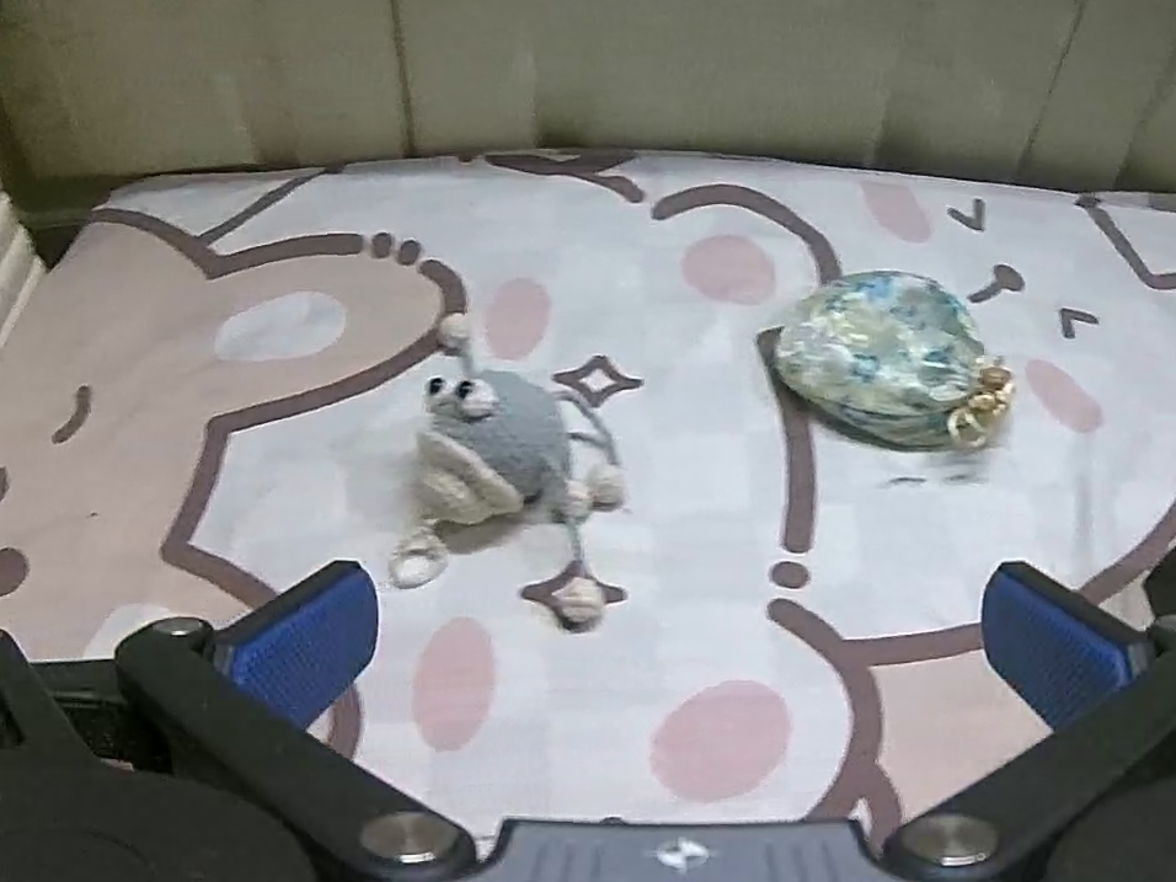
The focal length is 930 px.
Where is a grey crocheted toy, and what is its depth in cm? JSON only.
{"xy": [493, 449], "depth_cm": 32.2}
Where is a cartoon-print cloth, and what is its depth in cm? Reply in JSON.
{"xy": [199, 411], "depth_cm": 37.0}
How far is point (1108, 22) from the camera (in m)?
0.437
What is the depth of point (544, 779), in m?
0.286
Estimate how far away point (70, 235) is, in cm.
44.4
